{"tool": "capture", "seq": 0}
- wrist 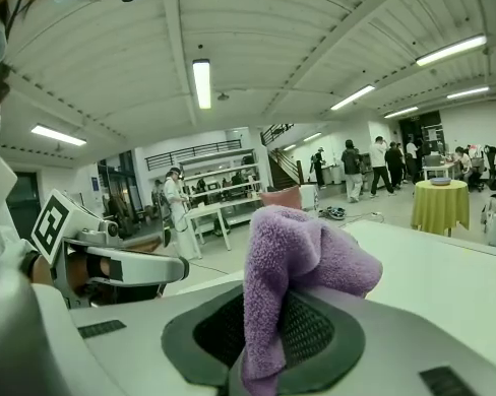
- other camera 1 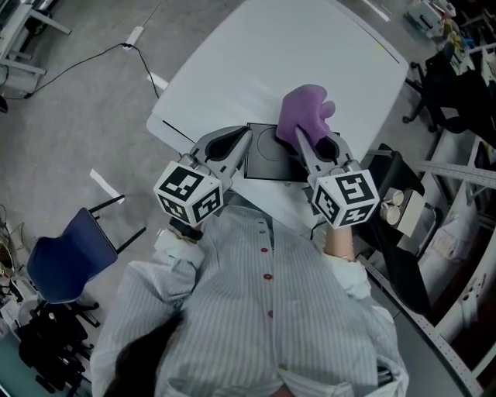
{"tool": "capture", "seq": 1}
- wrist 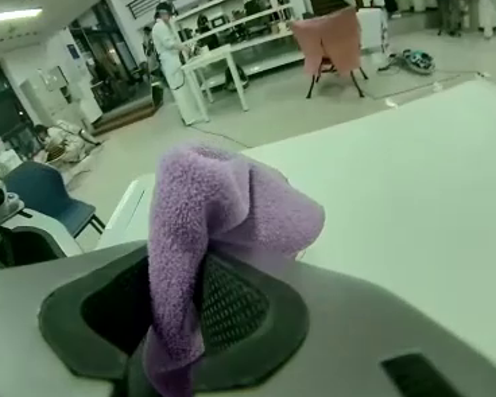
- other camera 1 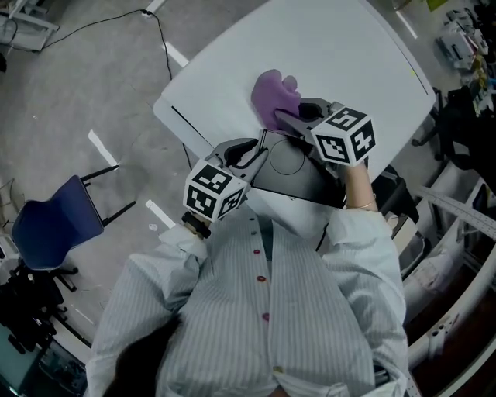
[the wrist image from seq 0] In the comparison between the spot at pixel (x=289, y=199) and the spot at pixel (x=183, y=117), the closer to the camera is the spot at pixel (x=289, y=199).
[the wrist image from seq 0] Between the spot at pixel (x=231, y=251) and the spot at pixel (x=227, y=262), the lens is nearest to the spot at pixel (x=227, y=262).
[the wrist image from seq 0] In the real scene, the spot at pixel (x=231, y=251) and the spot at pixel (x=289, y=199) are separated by one hundred twenty-eight centimetres, point to point.
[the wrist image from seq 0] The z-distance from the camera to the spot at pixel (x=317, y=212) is three hundred twenty-seven centimetres.
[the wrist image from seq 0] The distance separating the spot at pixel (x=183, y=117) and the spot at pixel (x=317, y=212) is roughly three hundred ninety-one centimetres.
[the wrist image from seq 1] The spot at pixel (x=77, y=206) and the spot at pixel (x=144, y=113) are three hundred centimetres apart.
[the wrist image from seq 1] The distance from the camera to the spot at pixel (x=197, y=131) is two hundred thirty-one centimetres.
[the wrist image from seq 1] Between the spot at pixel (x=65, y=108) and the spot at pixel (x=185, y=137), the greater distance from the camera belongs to the spot at pixel (x=65, y=108).
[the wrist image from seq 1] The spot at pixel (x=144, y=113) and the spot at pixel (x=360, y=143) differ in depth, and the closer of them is the spot at pixel (x=360, y=143).
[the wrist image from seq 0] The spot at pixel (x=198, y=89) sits two hundred three centimetres from the camera.
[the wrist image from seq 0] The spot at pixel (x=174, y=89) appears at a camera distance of two hundred thirty centimetres.
